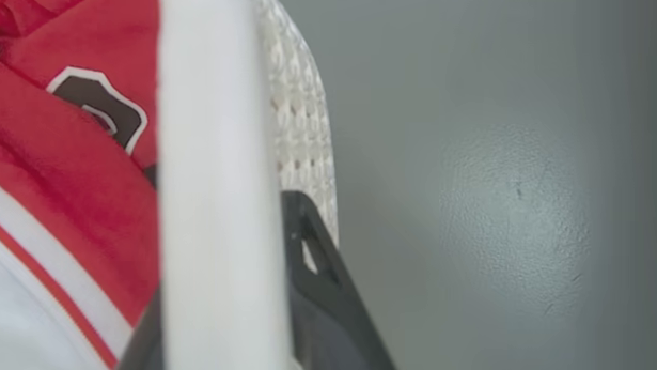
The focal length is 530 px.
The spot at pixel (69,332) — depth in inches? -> 5.3 inches
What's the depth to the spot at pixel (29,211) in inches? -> 5.4 inches
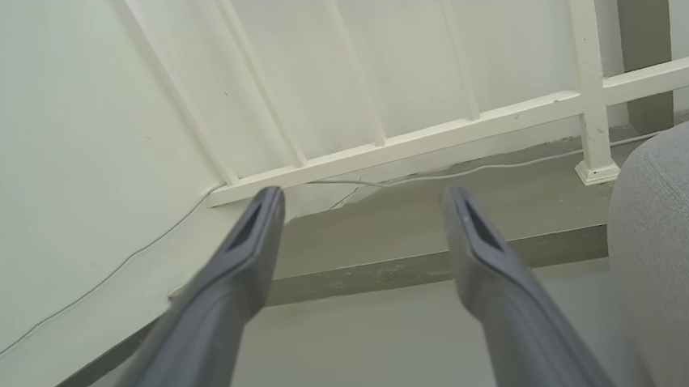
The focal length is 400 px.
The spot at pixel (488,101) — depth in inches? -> 37.2 inches
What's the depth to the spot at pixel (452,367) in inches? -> 24.7 inches
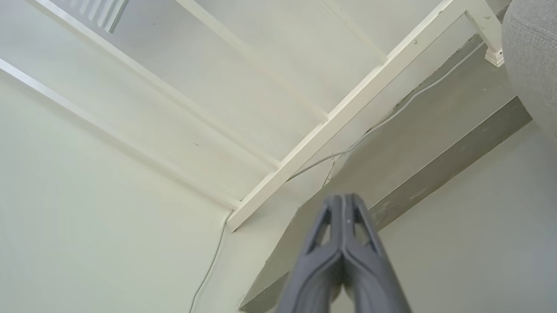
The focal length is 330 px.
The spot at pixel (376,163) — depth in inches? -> 32.8 inches
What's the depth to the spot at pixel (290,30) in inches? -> 36.0 inches
